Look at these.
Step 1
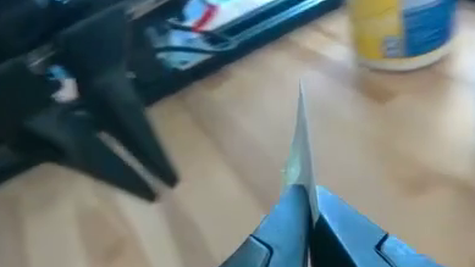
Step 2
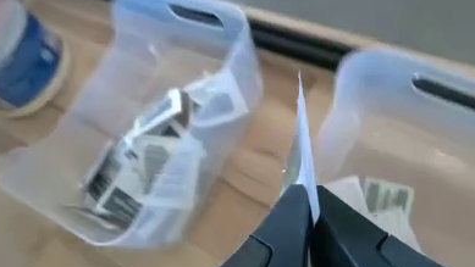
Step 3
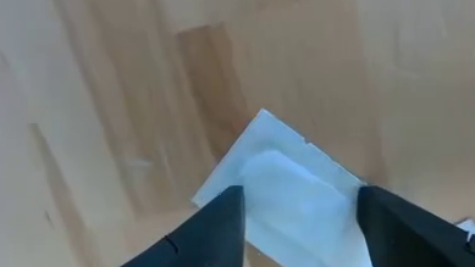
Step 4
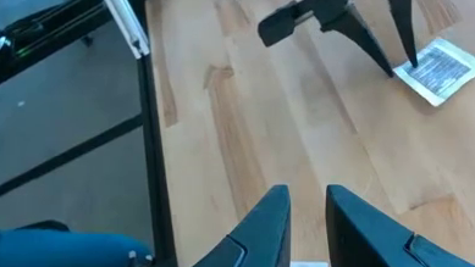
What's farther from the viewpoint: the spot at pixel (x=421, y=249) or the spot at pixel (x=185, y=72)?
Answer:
The spot at pixel (x=185, y=72)
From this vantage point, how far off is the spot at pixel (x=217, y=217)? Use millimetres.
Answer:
352 mm
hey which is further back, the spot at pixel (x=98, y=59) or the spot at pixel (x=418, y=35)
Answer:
The spot at pixel (x=98, y=59)
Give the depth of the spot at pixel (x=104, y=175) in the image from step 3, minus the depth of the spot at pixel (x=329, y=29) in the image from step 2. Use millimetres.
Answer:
-274 mm
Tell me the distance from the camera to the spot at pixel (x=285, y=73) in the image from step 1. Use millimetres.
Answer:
449 mm
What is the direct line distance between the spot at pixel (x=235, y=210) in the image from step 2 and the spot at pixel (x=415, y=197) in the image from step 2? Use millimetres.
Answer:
138 mm
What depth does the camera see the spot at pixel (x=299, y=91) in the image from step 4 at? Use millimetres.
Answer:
379 mm
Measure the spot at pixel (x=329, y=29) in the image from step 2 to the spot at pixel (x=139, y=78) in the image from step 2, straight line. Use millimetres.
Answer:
195 mm
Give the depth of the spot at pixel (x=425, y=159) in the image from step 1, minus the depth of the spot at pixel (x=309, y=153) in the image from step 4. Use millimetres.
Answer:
-47 mm
